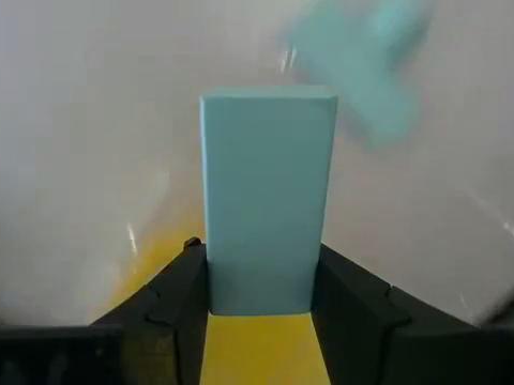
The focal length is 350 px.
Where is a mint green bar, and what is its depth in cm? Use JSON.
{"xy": [268, 124], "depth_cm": 7.4}
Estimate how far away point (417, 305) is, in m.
0.066
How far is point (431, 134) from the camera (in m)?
0.223
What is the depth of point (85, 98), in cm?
20.7
